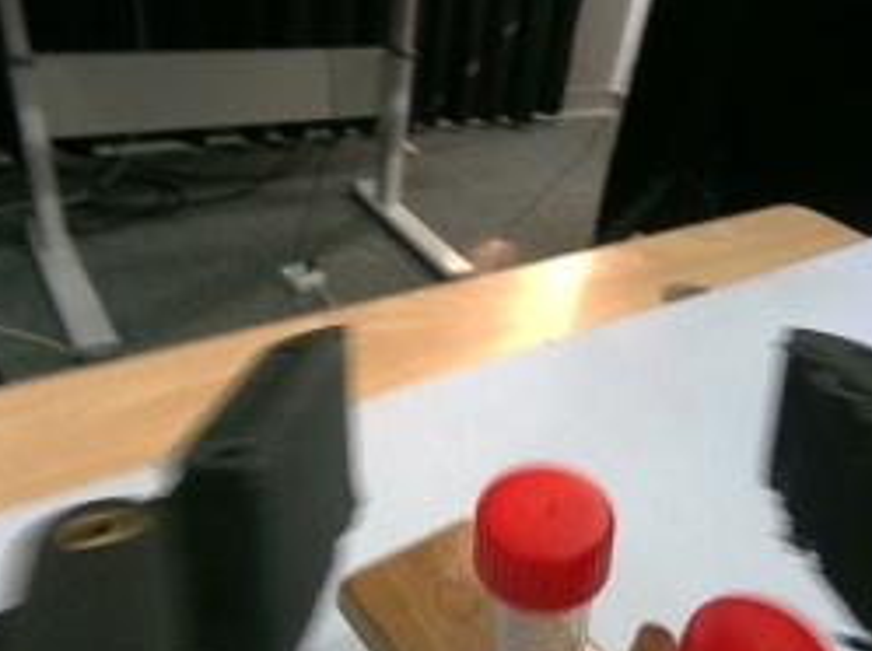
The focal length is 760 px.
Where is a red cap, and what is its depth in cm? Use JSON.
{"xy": [541, 523], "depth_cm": 11.1}
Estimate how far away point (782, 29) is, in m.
1.33
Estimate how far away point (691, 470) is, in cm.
33.4
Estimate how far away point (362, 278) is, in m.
1.66
